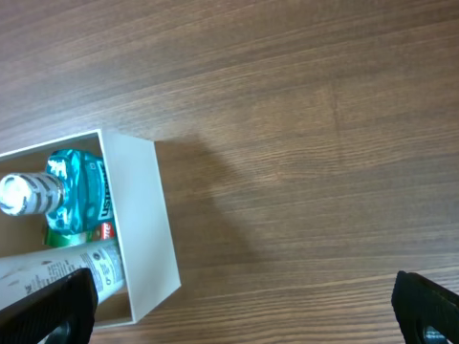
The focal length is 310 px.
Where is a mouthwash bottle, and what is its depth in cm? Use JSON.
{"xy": [62, 192], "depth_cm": 25.2}
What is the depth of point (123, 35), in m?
0.408
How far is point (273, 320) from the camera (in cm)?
36.0
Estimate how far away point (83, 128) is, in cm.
41.5
